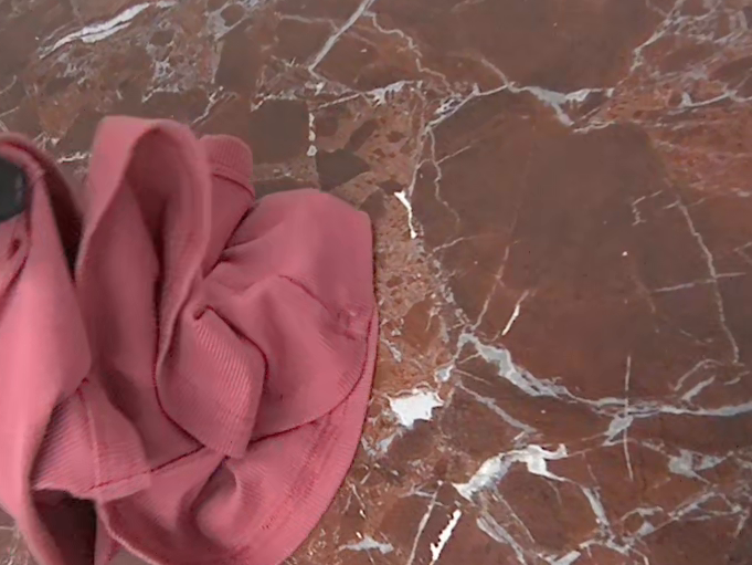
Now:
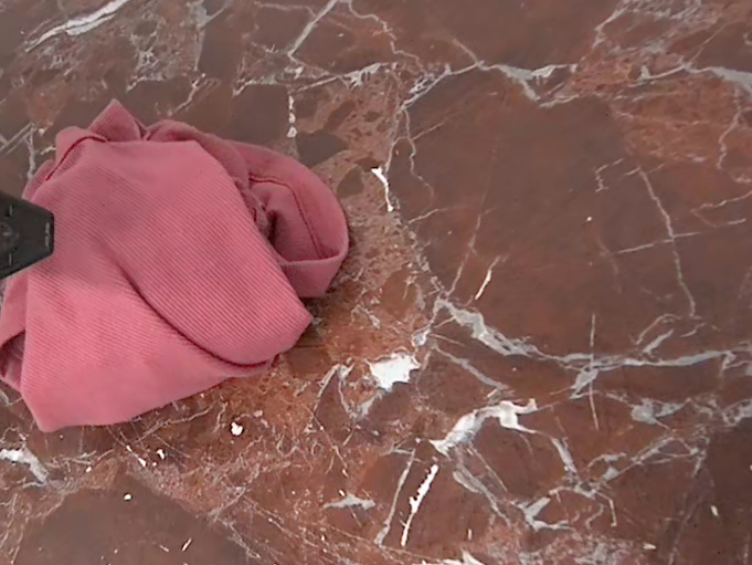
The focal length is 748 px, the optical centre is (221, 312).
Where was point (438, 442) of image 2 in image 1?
[462, 486]
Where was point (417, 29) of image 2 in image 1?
[444, 46]
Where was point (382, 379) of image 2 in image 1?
[403, 416]
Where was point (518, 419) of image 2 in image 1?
[547, 465]
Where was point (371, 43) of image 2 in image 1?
[396, 60]
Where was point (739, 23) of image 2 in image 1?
out of view
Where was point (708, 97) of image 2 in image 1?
out of view
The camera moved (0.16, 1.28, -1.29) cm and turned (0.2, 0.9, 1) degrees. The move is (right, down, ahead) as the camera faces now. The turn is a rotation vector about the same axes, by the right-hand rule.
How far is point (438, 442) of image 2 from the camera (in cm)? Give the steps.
Match in image 1: (462, 486)
Lens distortion: small, but non-square pixels can throw off triangulation
Depth: about 30.6 cm
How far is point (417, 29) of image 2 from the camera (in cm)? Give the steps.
Match in image 1: (444, 46)
Lens distortion: small, but non-square pixels can throw off triangulation
Depth: about 40.0 cm
